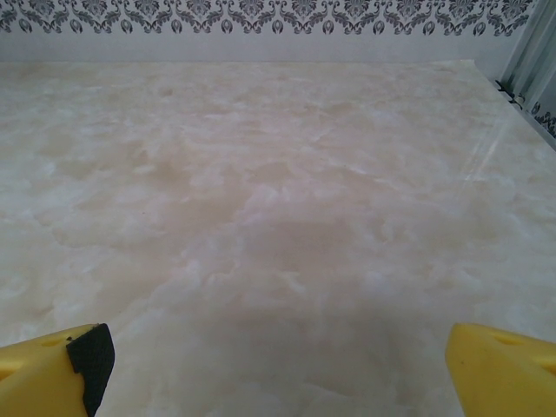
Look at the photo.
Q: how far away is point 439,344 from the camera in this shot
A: Looks like 18.1 cm.
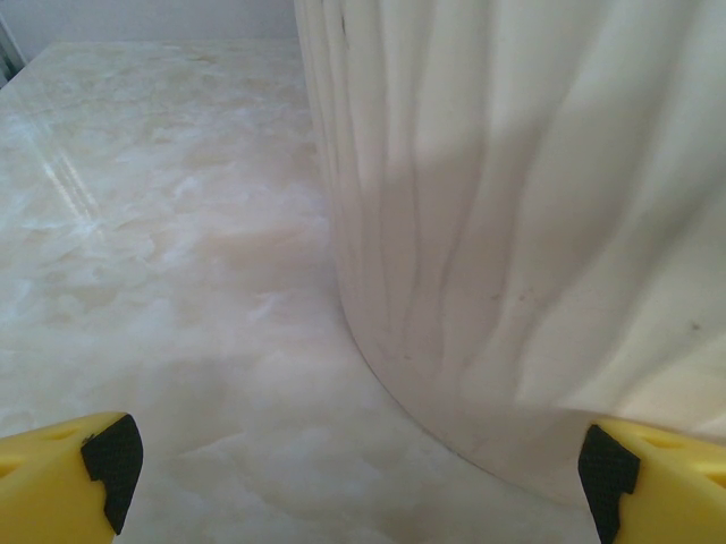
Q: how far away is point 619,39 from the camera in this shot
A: Looks like 4.5 cm.
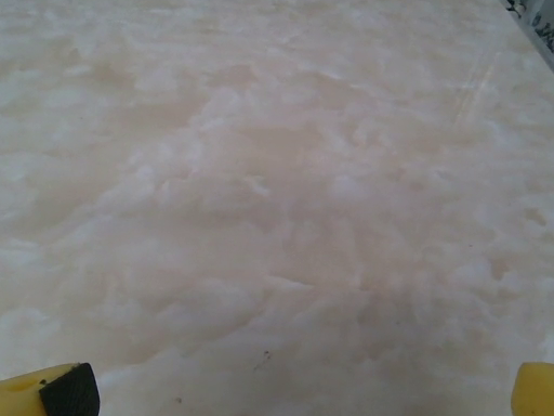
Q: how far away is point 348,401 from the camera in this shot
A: Looks like 16.9 cm.
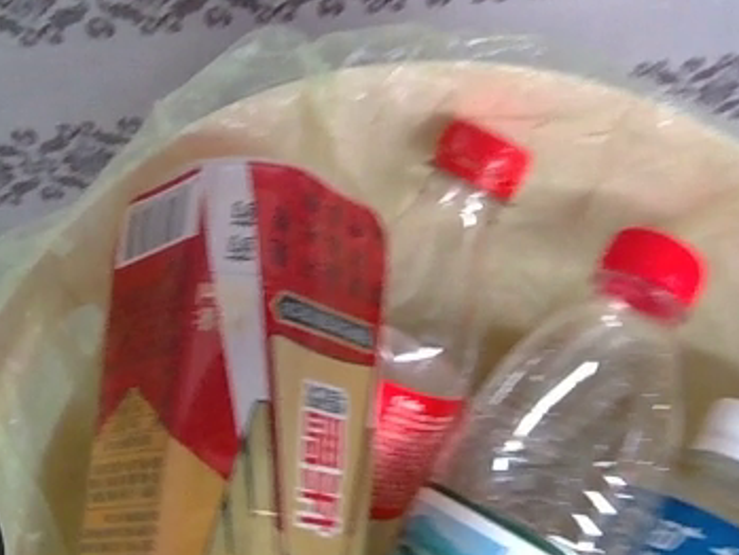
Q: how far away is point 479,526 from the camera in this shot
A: Looks like 22.0 cm.
